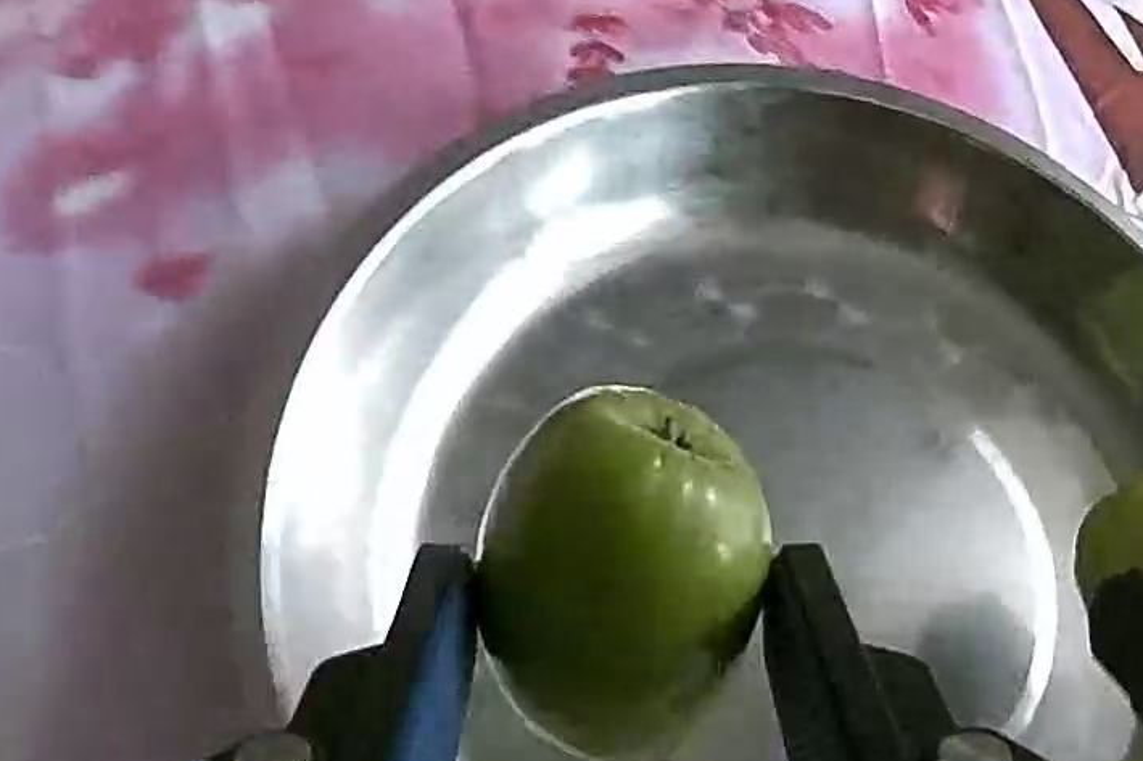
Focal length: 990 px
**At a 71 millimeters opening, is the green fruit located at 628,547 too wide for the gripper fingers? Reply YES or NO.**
NO

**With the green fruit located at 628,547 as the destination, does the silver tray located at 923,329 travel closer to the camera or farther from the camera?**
closer

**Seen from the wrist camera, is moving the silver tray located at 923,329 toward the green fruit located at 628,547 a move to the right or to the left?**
left

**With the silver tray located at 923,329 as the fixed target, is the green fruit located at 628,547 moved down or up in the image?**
up

